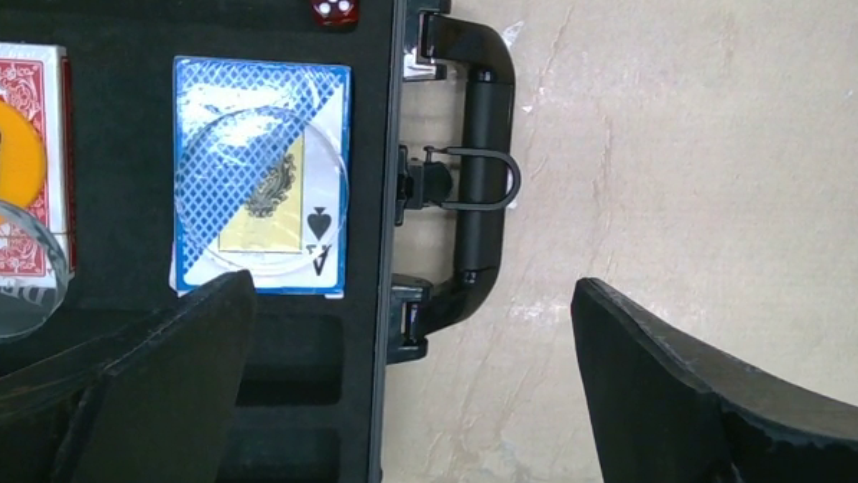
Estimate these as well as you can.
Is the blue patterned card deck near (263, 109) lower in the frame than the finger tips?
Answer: No
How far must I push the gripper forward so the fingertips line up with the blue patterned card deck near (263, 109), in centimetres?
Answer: 9.3 centimetres
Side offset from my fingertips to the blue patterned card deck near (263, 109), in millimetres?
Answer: Left 60 millimetres
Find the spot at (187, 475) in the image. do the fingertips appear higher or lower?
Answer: Higher
